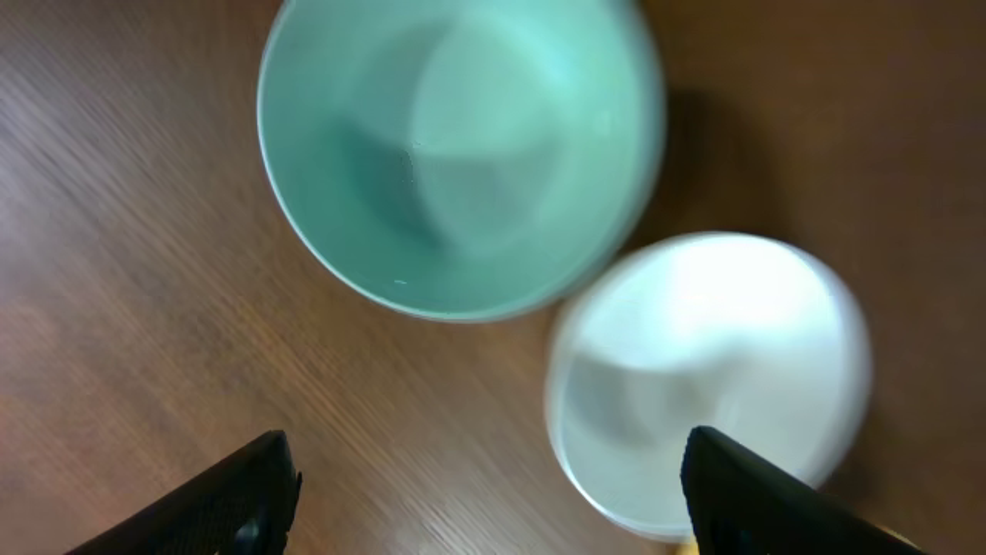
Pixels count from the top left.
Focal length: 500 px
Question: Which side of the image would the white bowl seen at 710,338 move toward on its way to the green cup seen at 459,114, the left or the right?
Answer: left

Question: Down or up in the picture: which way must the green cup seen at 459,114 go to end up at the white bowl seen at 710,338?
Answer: down

